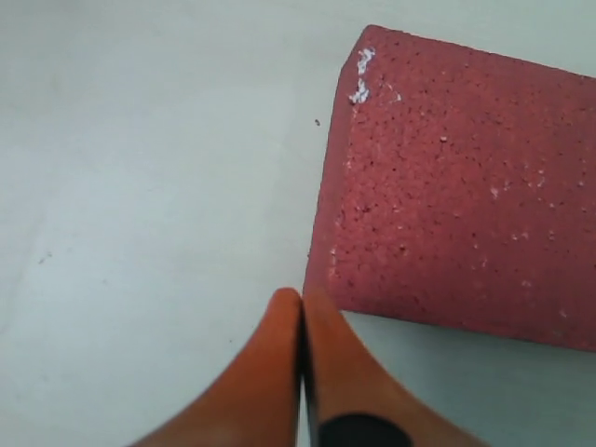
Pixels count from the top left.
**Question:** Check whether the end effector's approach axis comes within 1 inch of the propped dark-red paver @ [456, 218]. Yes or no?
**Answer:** no

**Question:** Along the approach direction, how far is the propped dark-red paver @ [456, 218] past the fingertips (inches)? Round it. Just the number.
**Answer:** 3

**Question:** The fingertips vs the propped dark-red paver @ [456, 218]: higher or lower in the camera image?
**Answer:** lower

